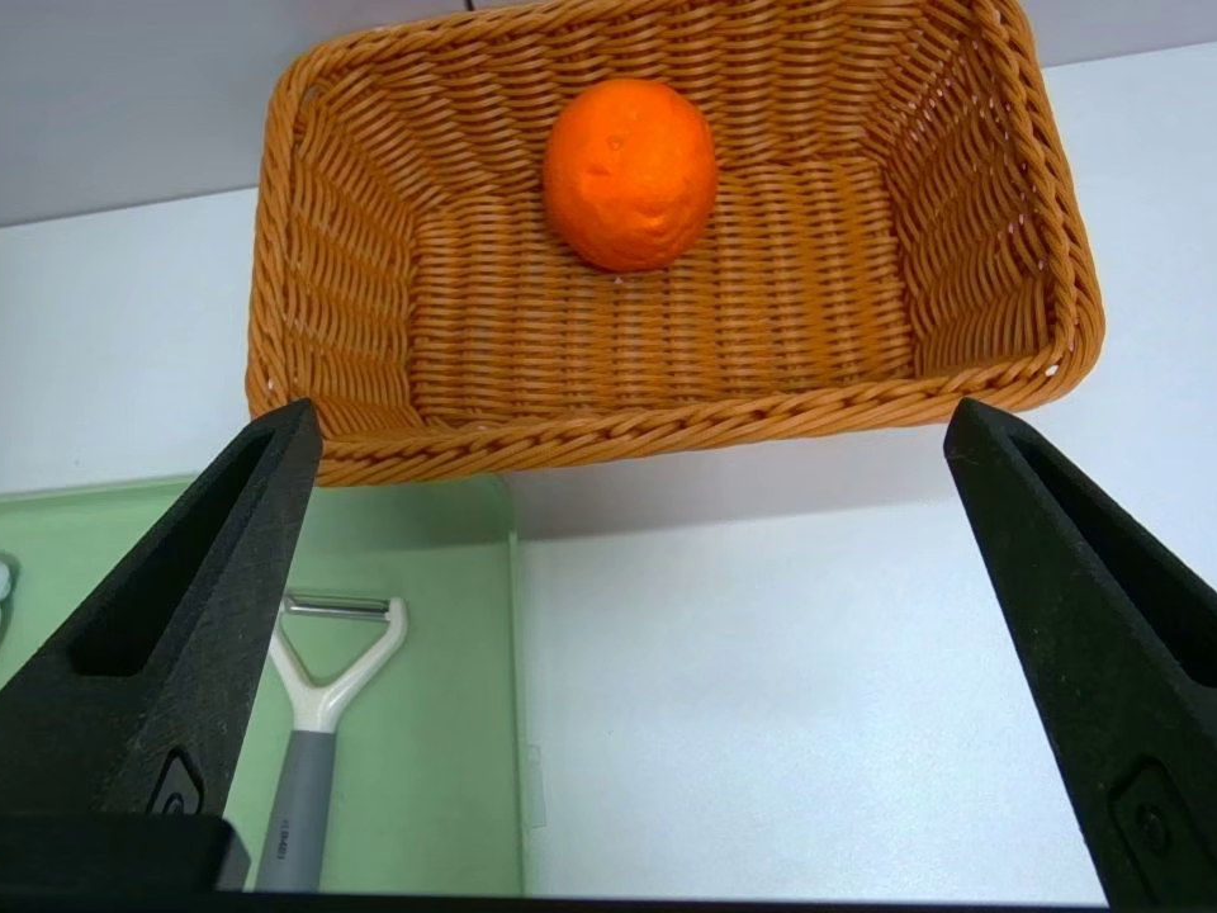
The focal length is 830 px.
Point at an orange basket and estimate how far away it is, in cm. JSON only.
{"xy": [882, 293], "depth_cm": 35.5}
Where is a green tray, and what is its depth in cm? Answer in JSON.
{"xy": [415, 540], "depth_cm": 36.8}
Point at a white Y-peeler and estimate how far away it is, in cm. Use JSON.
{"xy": [296, 832], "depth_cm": 31.7}
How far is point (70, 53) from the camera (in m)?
0.359
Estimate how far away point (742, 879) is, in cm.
30.8
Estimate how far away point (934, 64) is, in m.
0.327
